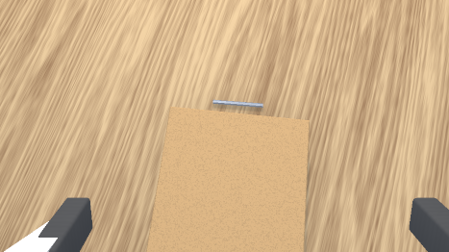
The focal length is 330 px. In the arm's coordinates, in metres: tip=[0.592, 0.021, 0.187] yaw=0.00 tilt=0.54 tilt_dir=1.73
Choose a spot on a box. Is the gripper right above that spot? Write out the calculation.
Box: pixel (231, 184)
Going straight down, the gripper lands at: (252, 195)
Gap right in the image ≈ -0.017 m
Gap up in the image ≈ 0.010 m
Image right, in the arm's axes = (cos(yaw), sin(yaw)) = (cos(0.00), sin(0.00)) = (1.000, 0.000)
Image up, in the arm's axes = (-sin(yaw), cos(yaw)) = (0.000, 1.000)
Move = gap right * image right + gap up * image up = -0.017 * (1.000, 0.000) + 0.010 * (0.000, 1.000) = (-0.017, 0.010) m
Target = tip + move = (0.592, 0.021) + (-0.017, 0.010) = (0.575, 0.031) m
Length of the move = sqrt((-0.017)^2 + 0.010^2) = 0.01972 m
Lined up (within 0.02 m)? 0.01972 < 0.02, so yes
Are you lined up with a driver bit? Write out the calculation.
Driver bit: pixel (237, 103)
Going straight down, the gripper lands at: (252, 195)
Gap right in the image ≈ -0.010 m
Gap up in the image ≈ 0.085 m
Image right, in the arm's axes = (cos(yaw), sin(yaw)) = (cos(0.00), sin(0.00)) = (1.000, 0.000)
Image up, in the arm's axes = (-sin(yaw), cos(yaw)) = (0.000, 1.000)
Move = gap right * image right + gap up * image up = -0.010 * (1.000, 0.000) + 0.085 * (0.000, 1.000) = (-0.010, 0.085) m
Target = tip + move = (0.592, 0.021) + (-0.010, 0.085) = (0.582, 0.106) m
Length of the move = sqrt((-0.010)^2 + 0.085^2) = 0.086 m
Lined up (within 0.02 m)? 0.086 >= 0.02, so no
